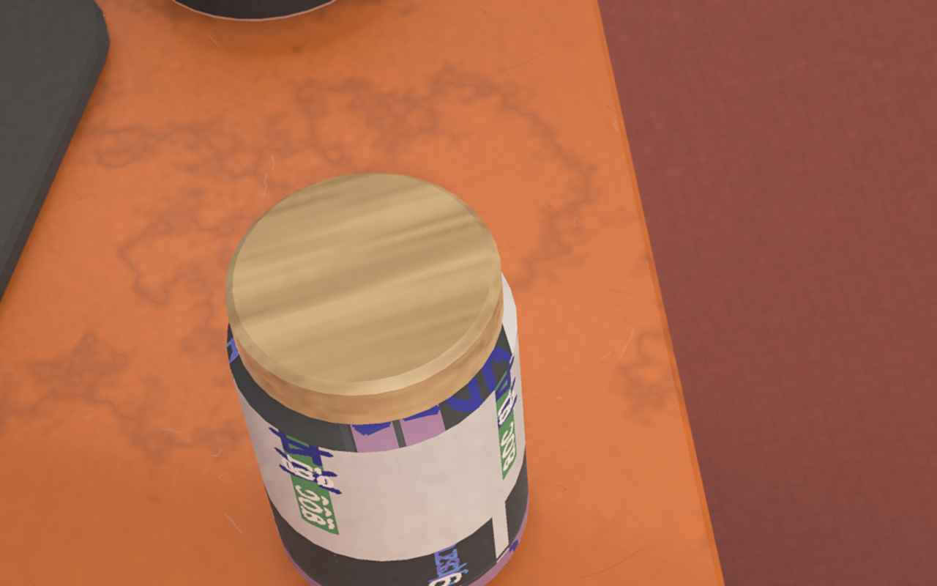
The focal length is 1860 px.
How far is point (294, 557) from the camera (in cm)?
45.5
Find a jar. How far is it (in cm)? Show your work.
Location: (381, 382)
Endpoints: (237, 392), (520, 372)
Size in the image = √((520 − 237)² + (392 − 372)²) = 284 px
Physical size ≈ 6.2 cm
Depth = focal length × physical size / size in the image = 1860 × 6.2 / 284 = 40.6 cm
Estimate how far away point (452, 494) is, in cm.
41.5
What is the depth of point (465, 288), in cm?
39.1
